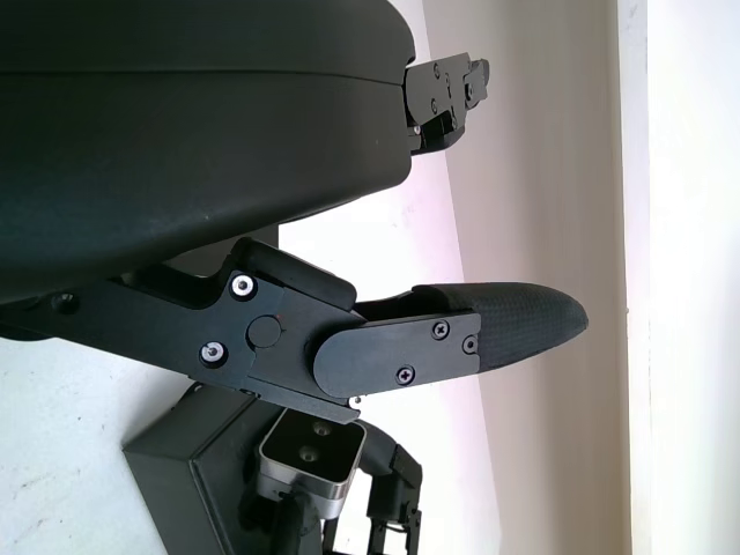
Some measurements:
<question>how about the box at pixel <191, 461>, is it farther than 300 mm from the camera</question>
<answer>No</answer>
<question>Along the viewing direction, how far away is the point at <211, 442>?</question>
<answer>Around 16.2 cm</answer>
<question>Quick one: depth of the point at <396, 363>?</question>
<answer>Around 8.8 cm</answer>
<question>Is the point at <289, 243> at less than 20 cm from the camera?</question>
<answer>No</answer>
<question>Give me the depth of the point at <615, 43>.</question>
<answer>Around 34.3 cm</answer>
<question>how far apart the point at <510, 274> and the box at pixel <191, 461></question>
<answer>Around 37.8 cm</answer>
